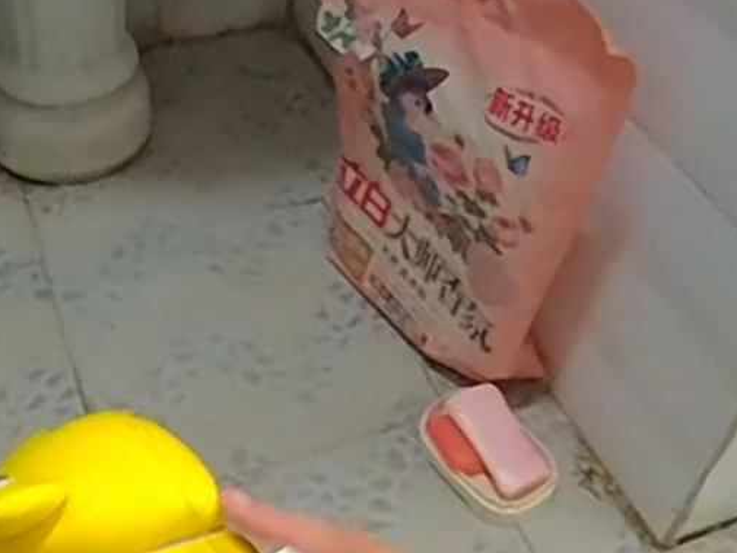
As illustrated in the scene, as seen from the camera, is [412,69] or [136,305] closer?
[412,69]

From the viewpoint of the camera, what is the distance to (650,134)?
703 mm

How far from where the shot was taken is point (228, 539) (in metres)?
0.39

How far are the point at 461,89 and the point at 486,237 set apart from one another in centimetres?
12.1

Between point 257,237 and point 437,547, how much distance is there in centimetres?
38.9

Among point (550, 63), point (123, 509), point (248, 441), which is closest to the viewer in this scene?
point (123, 509)

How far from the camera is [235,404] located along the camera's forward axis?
2.922 ft

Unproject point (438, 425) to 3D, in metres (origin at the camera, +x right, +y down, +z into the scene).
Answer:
(0.059, 0.126, 0.844)

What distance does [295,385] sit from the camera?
913 mm

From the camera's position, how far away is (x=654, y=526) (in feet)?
2.69

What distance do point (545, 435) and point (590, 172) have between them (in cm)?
30.0

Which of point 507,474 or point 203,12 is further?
point 203,12

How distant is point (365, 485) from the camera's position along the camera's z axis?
0.85 meters

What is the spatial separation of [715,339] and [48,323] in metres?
0.59

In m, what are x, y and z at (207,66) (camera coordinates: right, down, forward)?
(-0.211, -0.276, 1.274)

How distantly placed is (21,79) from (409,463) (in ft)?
1.82

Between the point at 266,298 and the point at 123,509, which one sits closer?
the point at 123,509

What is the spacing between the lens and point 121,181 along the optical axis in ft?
3.55

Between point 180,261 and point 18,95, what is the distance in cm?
24.4

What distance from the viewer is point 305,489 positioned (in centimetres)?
82.2

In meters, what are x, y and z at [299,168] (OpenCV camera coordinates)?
(-0.080, -0.126, 1.142)

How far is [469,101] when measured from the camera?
0.72 m

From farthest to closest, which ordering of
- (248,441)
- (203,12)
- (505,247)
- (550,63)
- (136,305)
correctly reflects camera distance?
(203,12)
(136,305)
(248,441)
(505,247)
(550,63)
